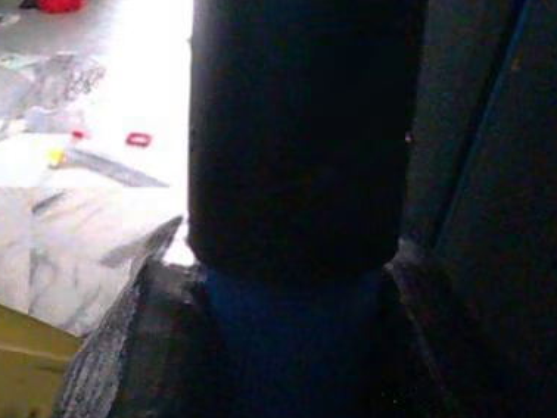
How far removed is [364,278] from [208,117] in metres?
0.02

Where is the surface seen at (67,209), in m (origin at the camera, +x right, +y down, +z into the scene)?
(-0.499, 0.002, 1.380)

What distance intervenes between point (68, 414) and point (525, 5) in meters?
0.46

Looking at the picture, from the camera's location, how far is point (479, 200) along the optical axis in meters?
0.52

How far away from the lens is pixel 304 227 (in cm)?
6.1

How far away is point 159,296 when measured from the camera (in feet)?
0.22

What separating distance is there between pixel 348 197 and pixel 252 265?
0.01 meters

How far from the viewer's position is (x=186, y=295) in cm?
6.7

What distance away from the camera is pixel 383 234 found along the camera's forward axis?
0.215 feet

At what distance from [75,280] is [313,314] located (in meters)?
1.20

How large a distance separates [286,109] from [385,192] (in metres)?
0.01

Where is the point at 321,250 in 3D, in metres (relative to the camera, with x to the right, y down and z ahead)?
(0.004, 0.004, 0.062)

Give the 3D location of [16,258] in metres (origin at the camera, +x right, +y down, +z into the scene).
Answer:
(-0.546, 0.104, 1.210)

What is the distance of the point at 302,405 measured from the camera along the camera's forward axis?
70 mm

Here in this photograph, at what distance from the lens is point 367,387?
0.07 m

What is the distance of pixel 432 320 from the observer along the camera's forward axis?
0.220 ft

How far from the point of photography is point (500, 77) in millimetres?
473
